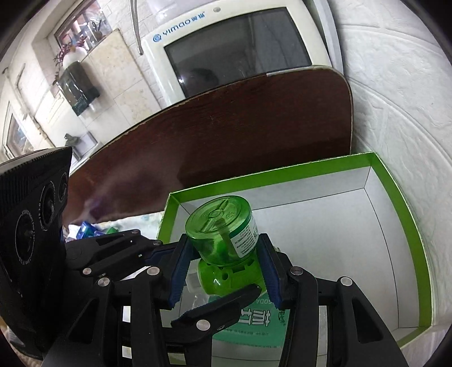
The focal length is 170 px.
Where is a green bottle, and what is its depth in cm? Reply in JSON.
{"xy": [222, 228], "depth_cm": 9.8}
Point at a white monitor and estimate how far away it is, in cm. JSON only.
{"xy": [201, 45], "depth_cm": 14.6}
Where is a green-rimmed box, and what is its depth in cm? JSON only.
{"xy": [339, 216], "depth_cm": 18.5}
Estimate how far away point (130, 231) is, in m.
0.137
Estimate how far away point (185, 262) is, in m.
0.094
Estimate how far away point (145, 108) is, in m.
0.643
